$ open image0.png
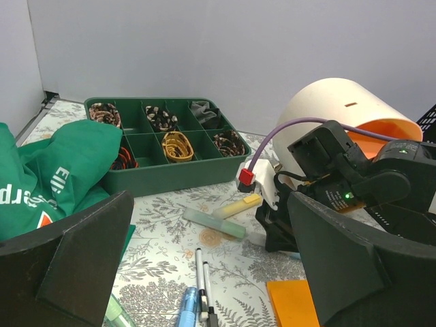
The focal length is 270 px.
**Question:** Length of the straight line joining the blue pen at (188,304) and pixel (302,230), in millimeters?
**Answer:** ~302 mm

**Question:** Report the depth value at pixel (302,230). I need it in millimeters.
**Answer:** ~128 mm

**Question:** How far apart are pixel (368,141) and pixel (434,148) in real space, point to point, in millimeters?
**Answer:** ~238 mm

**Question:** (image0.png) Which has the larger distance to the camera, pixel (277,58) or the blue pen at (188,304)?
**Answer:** pixel (277,58)

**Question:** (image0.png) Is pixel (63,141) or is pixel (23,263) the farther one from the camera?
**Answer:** pixel (63,141)

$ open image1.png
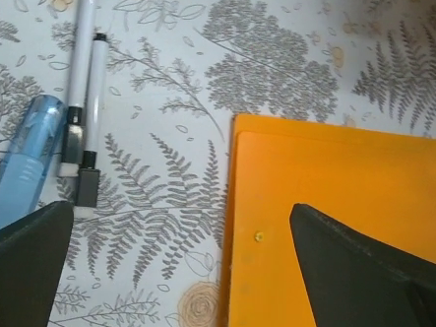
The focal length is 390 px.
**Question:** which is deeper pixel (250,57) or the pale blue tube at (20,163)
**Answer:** pixel (250,57)

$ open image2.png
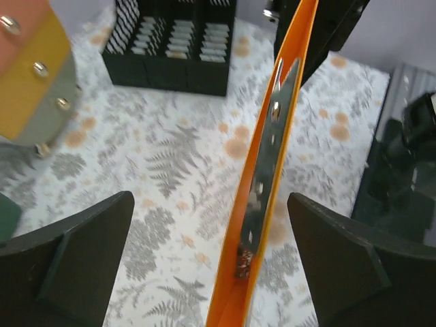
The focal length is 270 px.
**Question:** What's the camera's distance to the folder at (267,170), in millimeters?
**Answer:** ~124 mm

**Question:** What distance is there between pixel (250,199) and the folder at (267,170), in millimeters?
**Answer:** ~16 mm

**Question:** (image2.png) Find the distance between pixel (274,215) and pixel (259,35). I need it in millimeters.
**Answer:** ~477 mm

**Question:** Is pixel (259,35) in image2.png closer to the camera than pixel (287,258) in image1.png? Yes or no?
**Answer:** no

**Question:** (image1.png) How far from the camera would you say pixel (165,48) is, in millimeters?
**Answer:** ~253 mm

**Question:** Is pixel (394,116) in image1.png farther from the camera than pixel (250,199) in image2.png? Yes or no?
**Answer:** yes

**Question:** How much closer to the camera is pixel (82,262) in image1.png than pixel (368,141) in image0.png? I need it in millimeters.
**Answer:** 287 mm

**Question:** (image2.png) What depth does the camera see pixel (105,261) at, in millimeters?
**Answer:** ~114 mm

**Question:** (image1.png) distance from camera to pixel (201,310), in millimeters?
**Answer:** ~275 mm

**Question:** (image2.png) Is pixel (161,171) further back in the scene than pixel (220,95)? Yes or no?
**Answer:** no

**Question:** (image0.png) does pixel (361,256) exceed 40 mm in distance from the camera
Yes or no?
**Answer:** yes

